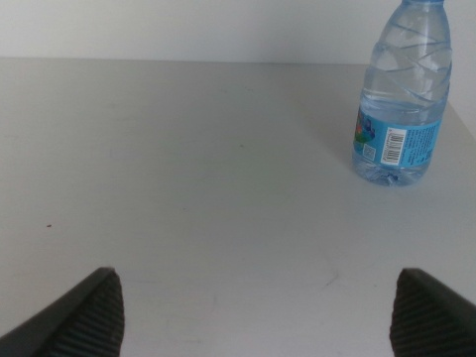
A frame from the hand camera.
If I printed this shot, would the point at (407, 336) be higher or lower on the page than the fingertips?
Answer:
lower
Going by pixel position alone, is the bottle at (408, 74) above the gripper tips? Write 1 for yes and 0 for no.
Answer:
1
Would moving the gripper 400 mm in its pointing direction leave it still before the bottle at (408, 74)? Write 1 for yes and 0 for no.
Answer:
0
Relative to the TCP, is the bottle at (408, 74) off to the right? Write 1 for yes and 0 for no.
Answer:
1
